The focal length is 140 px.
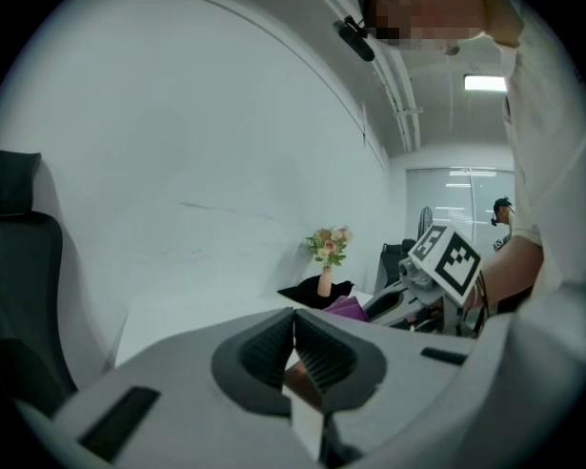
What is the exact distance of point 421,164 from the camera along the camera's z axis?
179.5 centimetres

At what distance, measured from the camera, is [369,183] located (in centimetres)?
135.0

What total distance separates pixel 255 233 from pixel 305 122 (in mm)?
646

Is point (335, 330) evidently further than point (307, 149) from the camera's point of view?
No

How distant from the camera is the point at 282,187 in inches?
22.91

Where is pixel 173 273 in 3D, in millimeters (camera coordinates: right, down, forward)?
(-338, 108, 333)

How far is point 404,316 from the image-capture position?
0.394 feet

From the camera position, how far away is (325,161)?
0.788 meters

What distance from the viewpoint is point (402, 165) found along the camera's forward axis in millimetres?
2027

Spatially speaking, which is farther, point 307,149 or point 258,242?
point 307,149

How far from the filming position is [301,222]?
26.52 inches

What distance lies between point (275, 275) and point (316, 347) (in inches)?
21.12

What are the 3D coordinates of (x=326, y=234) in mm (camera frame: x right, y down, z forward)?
(123, -2, 521)

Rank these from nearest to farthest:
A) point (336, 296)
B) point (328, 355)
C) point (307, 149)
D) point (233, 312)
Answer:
1. point (328, 355)
2. point (233, 312)
3. point (336, 296)
4. point (307, 149)

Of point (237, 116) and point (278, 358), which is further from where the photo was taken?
point (237, 116)

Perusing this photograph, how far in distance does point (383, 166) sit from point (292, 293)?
2272 mm

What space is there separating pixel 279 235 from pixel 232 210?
217 mm

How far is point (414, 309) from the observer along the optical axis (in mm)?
118

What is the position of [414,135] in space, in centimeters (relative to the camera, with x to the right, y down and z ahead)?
(190.4, -158.5, 158.9)

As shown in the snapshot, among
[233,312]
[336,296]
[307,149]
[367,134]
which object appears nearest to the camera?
[233,312]

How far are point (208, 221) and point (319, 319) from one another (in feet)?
1.400

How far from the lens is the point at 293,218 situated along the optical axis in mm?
639

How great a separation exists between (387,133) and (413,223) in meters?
1.770
